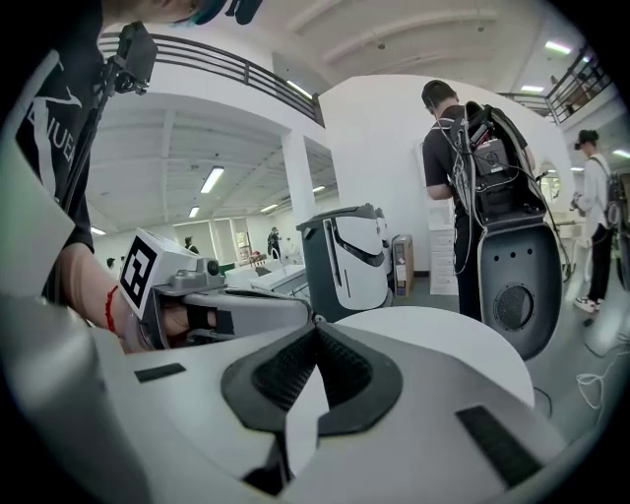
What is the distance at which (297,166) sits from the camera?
71.68 inches

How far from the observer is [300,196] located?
1878 millimetres

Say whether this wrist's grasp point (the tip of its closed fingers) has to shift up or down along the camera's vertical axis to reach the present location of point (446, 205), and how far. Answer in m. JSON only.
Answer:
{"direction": "up", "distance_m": 0.631}

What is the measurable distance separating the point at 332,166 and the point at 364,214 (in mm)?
3224

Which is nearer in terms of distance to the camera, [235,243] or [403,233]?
[403,233]

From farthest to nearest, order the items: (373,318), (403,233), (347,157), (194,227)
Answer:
(194,227) → (347,157) → (403,233) → (373,318)

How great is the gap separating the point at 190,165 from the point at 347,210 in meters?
3.03

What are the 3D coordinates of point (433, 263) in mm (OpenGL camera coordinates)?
(1297, -140, -1412)

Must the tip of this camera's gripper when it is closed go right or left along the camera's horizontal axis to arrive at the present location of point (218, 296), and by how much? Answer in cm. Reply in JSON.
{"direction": "left", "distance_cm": 8.0}

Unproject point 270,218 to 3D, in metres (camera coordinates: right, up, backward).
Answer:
(-1.891, 1.318, -5.749)

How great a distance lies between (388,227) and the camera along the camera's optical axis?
7.168ft

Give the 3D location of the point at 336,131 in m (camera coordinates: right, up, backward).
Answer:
(0.348, 2.209, -2.308)

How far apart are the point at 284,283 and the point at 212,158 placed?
2.65 meters

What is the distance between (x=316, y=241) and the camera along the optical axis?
1.29m

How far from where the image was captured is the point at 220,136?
1690 mm

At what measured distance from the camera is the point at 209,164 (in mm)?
2285

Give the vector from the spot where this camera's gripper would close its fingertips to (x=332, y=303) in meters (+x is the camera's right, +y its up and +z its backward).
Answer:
(0.142, -0.425, -1.190)

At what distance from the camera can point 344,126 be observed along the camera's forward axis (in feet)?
7.21

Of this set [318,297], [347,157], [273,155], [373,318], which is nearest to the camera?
[373,318]

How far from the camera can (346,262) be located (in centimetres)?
116.2

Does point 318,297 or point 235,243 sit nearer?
point 318,297

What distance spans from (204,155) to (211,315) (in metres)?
3.14

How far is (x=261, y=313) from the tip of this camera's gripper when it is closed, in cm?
3.9

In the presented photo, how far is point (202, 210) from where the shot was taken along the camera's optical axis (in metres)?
4.60

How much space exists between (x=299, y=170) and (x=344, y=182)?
37.61 inches

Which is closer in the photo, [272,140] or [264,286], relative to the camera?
[264,286]

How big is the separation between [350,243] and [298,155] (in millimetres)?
1537
